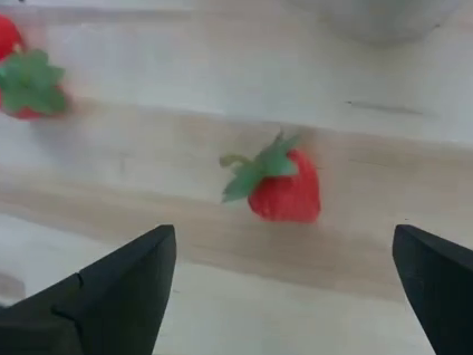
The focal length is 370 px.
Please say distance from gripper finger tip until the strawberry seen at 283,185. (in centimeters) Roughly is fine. 4
